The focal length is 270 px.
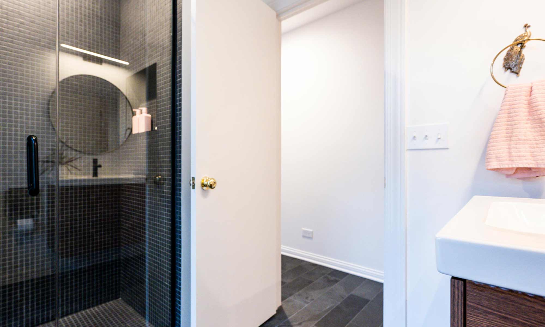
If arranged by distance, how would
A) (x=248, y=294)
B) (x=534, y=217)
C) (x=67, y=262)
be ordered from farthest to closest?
(x=248, y=294), (x=67, y=262), (x=534, y=217)

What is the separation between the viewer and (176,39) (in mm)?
1477

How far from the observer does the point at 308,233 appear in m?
2.76

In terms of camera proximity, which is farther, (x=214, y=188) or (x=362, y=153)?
(x=362, y=153)

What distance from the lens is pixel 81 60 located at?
1239mm

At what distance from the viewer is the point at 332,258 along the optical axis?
255 centimetres

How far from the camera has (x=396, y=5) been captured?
127cm

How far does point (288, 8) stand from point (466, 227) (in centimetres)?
166

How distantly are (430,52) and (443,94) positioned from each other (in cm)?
20

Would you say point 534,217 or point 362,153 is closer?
point 534,217

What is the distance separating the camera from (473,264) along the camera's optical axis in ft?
1.37

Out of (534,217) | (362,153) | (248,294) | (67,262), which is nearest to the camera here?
(534,217)

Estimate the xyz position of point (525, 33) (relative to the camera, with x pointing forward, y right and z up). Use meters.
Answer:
(0.99, 0.94, 0.48)

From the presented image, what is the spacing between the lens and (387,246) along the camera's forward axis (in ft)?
4.30

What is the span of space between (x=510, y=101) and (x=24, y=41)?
1919mm

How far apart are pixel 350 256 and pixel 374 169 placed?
0.83m

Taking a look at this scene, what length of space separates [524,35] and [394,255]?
103cm

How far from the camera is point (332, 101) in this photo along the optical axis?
2557 mm

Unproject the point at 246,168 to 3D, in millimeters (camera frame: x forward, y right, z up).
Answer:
(1494, -148, -28)

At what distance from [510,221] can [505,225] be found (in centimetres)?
7

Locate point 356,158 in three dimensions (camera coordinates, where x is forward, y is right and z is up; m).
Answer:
(2.39, 0.76, 0.05)

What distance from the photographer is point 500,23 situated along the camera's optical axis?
104 cm

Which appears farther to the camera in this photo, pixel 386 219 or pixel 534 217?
pixel 386 219
